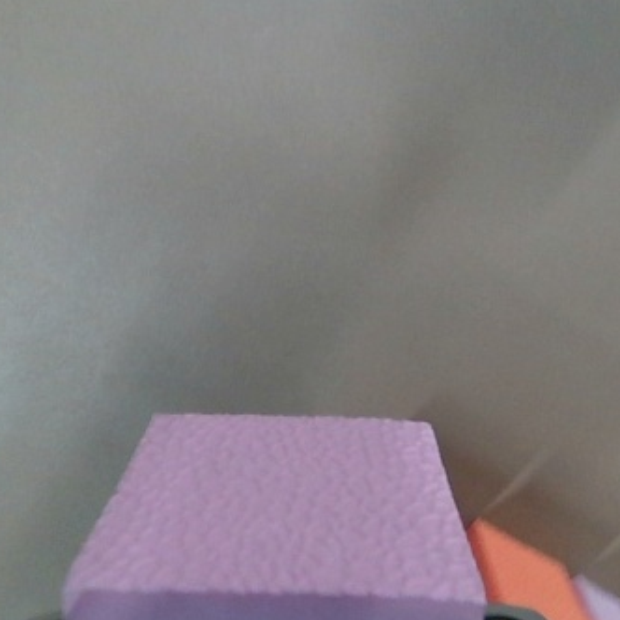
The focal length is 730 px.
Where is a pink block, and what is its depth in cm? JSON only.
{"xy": [273, 585], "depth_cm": 10.1}
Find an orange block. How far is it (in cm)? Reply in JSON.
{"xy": [523, 576], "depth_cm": 33.9}
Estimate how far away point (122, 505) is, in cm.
12.1
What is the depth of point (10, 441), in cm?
33.4
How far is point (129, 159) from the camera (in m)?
0.288
